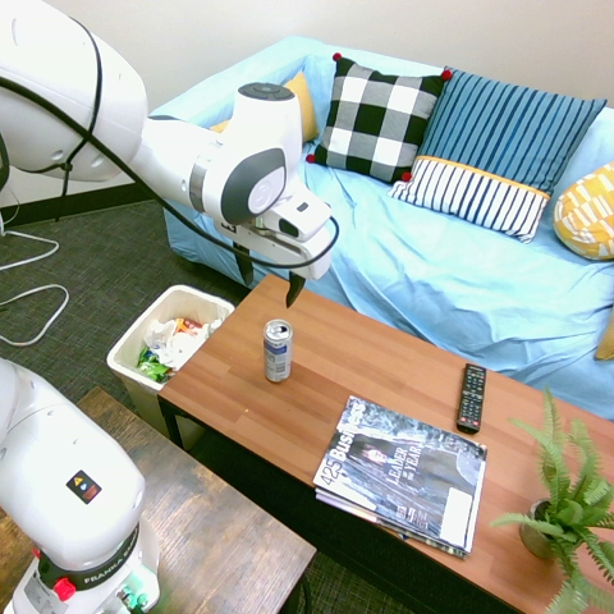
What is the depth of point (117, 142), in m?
0.365
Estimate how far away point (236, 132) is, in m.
0.579
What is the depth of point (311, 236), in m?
0.693
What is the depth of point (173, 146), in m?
0.593
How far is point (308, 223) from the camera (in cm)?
67.4
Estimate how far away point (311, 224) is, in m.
0.674
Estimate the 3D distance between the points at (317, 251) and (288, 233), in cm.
4.8
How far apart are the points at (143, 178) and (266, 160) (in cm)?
15.2
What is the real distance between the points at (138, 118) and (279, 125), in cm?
25.9
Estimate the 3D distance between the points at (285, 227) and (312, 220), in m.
0.037
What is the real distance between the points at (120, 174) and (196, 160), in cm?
19.4
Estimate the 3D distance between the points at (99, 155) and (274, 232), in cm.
39.3
